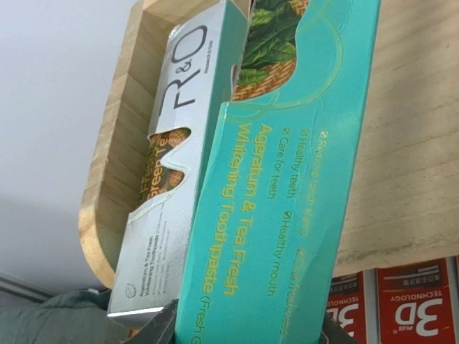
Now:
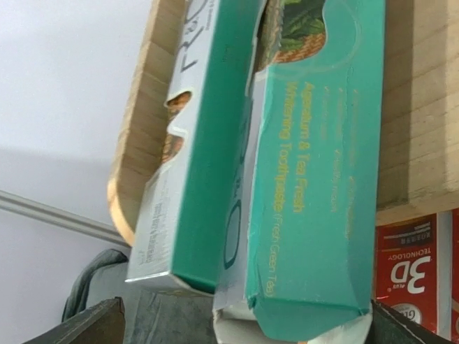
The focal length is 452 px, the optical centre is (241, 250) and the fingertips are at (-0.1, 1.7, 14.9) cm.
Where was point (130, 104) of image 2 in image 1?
[106, 132]
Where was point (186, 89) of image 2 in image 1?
[183, 125]
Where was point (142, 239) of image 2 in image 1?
[130, 271]
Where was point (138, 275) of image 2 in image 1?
[127, 309]
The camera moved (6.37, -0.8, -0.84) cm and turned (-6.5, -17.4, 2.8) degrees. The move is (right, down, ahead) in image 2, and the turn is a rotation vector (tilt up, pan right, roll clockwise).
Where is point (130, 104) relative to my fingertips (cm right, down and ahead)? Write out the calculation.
Same point in image 1: (106, 132)
Lens distortion: small
With the camera's turn undone = (106, 132) rotated by (6.5, 17.4, -2.8) degrees = (238, 85)
Parallax in x = 238 - 130 = 108 px
Pixels from centre = 238 - 241 = -3 px
Depth = (focal length · move right - pixels from centre · move ahead) / parallax = (452 · 6.37 - (-3) · (-0.84)) / 108 = (2879.24 - 2.52) / 108 = 2876.72 / 108 = 26.6 cm
Right of the camera = (x - centre x) · depth / focal length = (130 - 241) · 26.6 / 452 = -6.5 cm
Down from the camera = (y - centre y) · depth / focal length = (104 - 250) · 26.6 / 452 = -8.6 cm
Offset = (right, down, depth) - fingertips = (-6.5, -8.6, 26.6) - (-0.1, 1.7, 14.9) = (-6.4, -10.3, 11.7) cm
Would the fingertips close on that exact spot? no
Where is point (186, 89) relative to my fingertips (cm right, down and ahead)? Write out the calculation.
Same point in image 1: (183, 125)
Lens distortion: small
With the camera's turn undone = (183, 125) rotated by (6.5, 17.4, -2.8) degrees = (314, 66)
Parallax in x = 314 - 186 = 128 px
Pixels from centre = 314 - 241 = 73 px
Depth = (focal length · move right - pixels from centre · move ahead) / parallax = (452 · 6.37 - 73 · (-0.84)) / 128 = (2879.24 - (-61.32)) / 128 = 2940.56 / 128 = 23.0 cm
Right of the camera = (x - centre x) · depth / focal length = (186 - 241) · 23.0 / 452 = -2.8 cm
Down from the camera = (y - centre y) · depth / focal length = (89 - 250) · 23.0 / 452 = -8.2 cm
Offset = (right, down, depth) - fingertips = (-2.8, -8.2, 23.0) - (-0.1, 1.7, 14.9) = (-2.7, -9.9, 8.1) cm
Would the fingertips close on that exact spot? no
